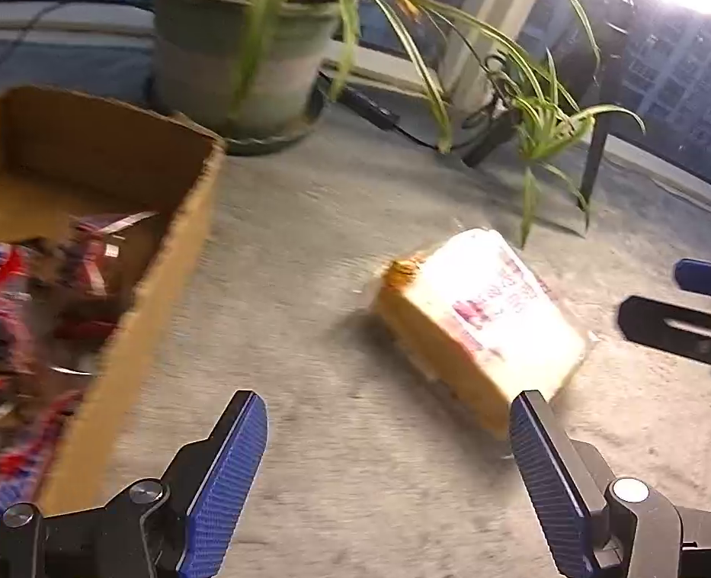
The open cardboard box at column 153, row 274 and pixel column 44, row 239: which is further from the camera?
pixel column 44, row 239
Pixel column 622, row 431 and pixel column 269, row 513: which is further from the camera?
pixel column 622, row 431
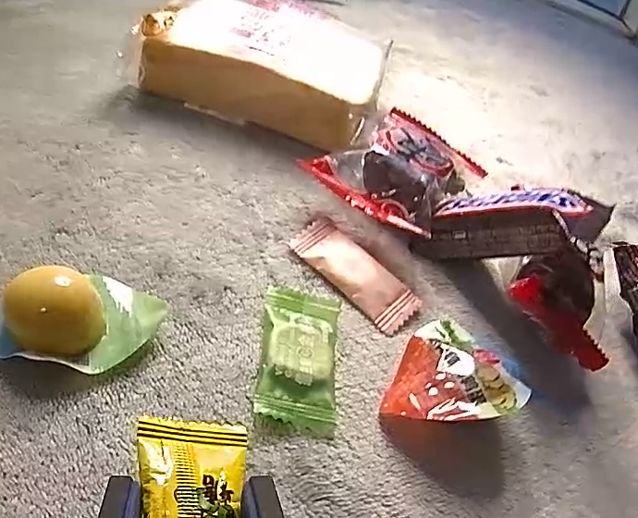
The red triangular pack at column 451, row 376 and the pink sachet at column 354, row 278: which is further from the camera?
pink sachet
The green candy at column 294, row 362 and the yellow jelly cup at column 54, row 311: which is further from the camera?
green candy
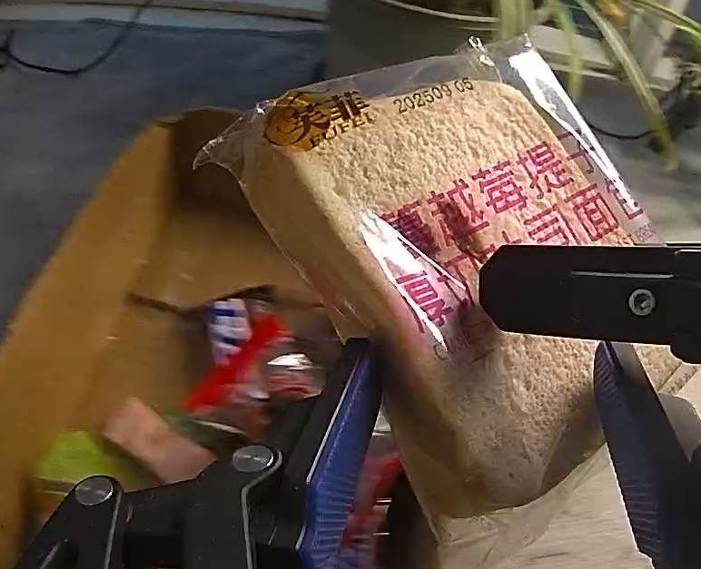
The open cardboard box at column 74, row 275 and pixel column 490, row 355: which is further from the camera?
open cardboard box at column 74, row 275
Pixel column 318, row 483 and pixel column 502, row 328: which is further from the camera?
pixel column 502, row 328
